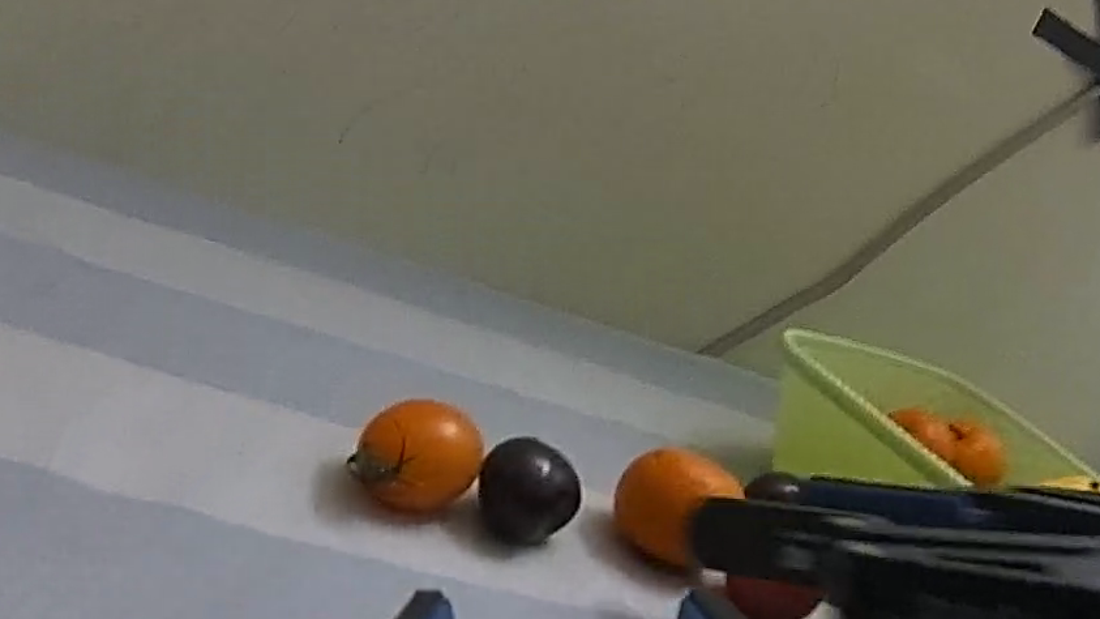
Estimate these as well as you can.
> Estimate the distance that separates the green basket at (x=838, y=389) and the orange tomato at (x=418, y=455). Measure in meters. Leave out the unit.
0.164
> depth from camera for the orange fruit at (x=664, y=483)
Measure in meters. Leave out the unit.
0.267
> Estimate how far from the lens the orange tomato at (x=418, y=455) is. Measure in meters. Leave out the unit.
0.235
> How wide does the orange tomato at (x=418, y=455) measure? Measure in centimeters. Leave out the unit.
3.1
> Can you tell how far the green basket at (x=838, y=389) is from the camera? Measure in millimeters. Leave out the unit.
333
